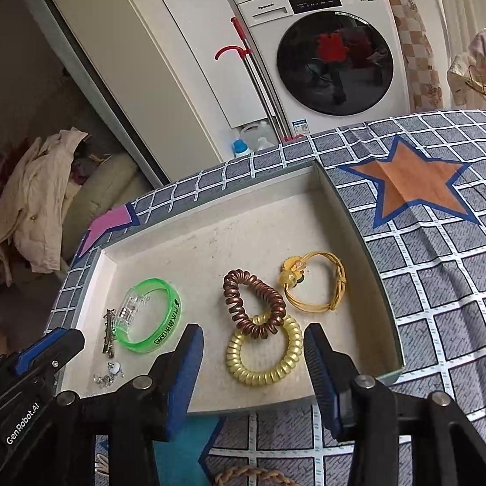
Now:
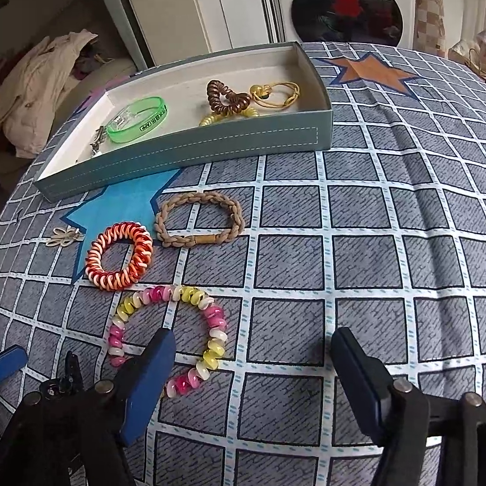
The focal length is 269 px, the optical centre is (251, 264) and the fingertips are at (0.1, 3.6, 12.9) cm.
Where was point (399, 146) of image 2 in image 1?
[473, 345]
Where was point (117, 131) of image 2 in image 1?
[130, 341]
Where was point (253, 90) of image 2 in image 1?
[283, 272]
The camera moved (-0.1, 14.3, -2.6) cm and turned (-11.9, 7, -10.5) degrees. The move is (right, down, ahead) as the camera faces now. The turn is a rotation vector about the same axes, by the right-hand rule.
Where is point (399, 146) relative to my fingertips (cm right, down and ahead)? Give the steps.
Same point in image 1: (473, 345)
Lens distortion: too large to triangulate
Depth ≈ 18.0 cm
Right of the camera ≈ 12.1 cm
Down from the camera ≈ -9.6 cm
Offset = (right, down, depth) − fingertips = (12.1, -9.6, 18.0) − (0.1, 3.6, 12.9) = (12.0, -13.2, 5.1) cm
If I closed now, would that point be between the fingertips? no
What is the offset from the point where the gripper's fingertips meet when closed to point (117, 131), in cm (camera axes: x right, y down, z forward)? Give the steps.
Same point in image 1: (130, 341)
Lens distortion: too large to triangulate
Depth ≈ 23.6 cm
Right of the camera ≈ -14.4 cm
Down from the camera ≈ -14.2 cm
Offset = (right, down, depth) − fingertips = (-14.4, -14.2, 23.6) − (0.1, 3.6, 12.9) = (-14.5, -17.8, 10.7) cm
If I closed now, would that point be between the fingertips? no
